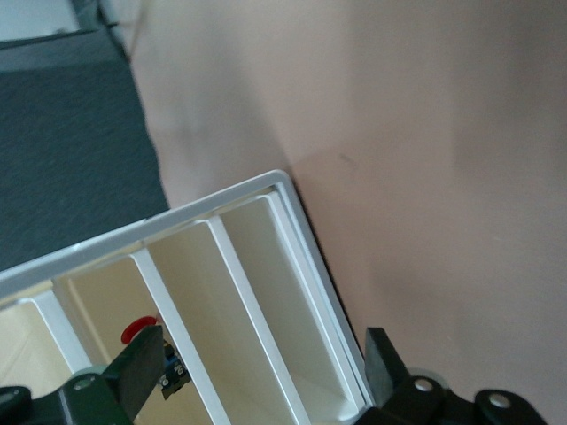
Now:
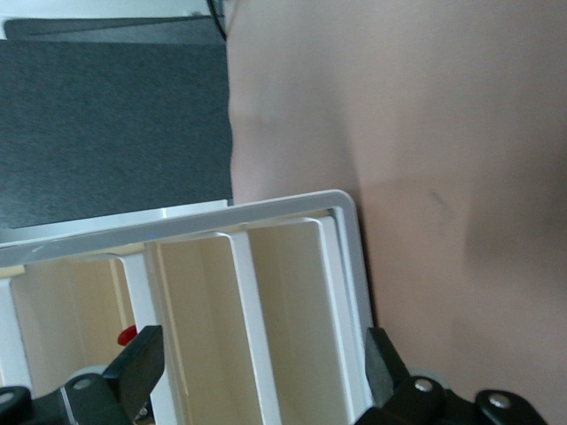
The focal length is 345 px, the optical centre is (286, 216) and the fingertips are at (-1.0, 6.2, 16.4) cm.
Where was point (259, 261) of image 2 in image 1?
[232, 237]
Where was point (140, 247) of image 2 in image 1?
[140, 245]
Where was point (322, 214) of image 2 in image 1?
[268, 190]
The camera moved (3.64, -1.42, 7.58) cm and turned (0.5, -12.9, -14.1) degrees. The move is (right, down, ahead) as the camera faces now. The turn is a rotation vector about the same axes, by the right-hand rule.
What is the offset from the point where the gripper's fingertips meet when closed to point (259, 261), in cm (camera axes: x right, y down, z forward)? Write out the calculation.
In image 1: (232, 237)
Lens distortion: small
With the camera's turn undone = (232, 237) rotated by (-0.5, 12.9, 14.1) degrees = (306, 236)
Shift in x = 306 - 259 = 47 px
Pixels from centre = 306 - 286 = 20 px
Depth = (focal length × move right - pixels from centre × move ahead) / shift = (345 × 3.64 - 20 × 7.58) / 47 = (1255.8 - 151.6) / 47 = 1104.2 / 47 = 23.5 cm
Right of the camera = (x - centre x) × depth / focal length = (259 - 286) × 23.5 / 345 = -1.8 cm
Down from the camera = (y - centre y) × depth / focal length = (261 - 216) × 23.5 / 345 = 3.1 cm
Offset = (right, down, depth) - fingertips = (-1.8, 3.1, 23.5) - (-1.0, 6.2, 16.4) = (-0.8, -3.1, 7.1) cm
Between the fingers? no
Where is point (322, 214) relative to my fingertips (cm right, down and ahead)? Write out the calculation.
In image 1: (268, 190)
Lens distortion: small
With the camera's turn undone = (268, 190) rotated by (-0.5, 12.9, 14.1) degrees = (352, 199)
Shift in x = 352 - 322 = 30 px
Pixels from centre = 352 - 286 = 66 px
Depth = (focal length × move right - pixels from centre × move ahead) / shift = (345 × 3.64 - 66 × 7.58) / 30 = (1255.8 - 500.28) / 30 = 755.52 / 30 = 25.2 cm
Right of the camera = (x - centre x) × depth / focal length = (322 - 286) × 25.2 / 345 = 2.6 cm
Down from the camera = (y - centre y) × depth / focal length = (214 - 216) × 25.2 / 345 = -0.1 cm
Offset = (right, down, depth) - fingertips = (2.6, -0.1, 25.2) - (-1.0, 6.2, 16.4) = (3.6, -6.3, 8.8) cm
Between the fingers? no
